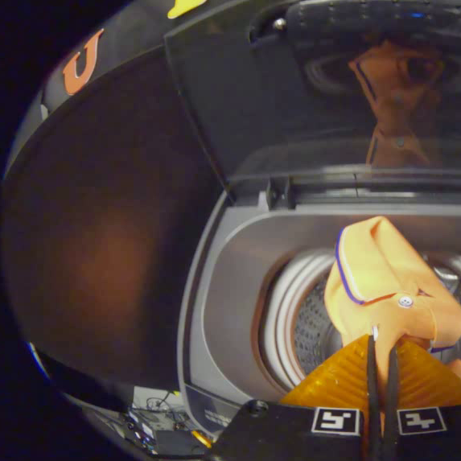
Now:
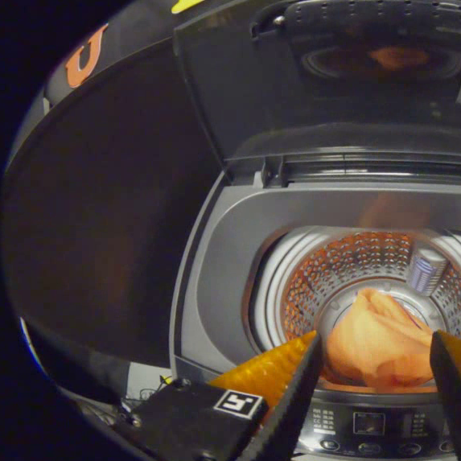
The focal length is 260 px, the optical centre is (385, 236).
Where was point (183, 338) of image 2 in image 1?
[191, 365]
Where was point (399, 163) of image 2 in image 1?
[414, 184]
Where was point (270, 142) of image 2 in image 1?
[274, 158]
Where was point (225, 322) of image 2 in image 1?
[233, 349]
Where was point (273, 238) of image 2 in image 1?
[280, 263]
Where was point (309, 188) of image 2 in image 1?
[318, 211]
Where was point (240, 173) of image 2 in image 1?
[244, 193]
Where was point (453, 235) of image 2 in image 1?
out of view
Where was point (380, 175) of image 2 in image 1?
[394, 197]
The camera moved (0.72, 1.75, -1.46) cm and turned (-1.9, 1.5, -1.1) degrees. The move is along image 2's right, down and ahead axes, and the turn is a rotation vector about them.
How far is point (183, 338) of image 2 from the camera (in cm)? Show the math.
Same point in image 1: (191, 365)
Lens distortion: too large to triangulate
Depth: about 16.2 cm
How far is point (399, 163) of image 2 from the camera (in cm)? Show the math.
Same point in image 1: (414, 184)
Lens distortion: too large to triangulate
Depth: about 24.5 cm
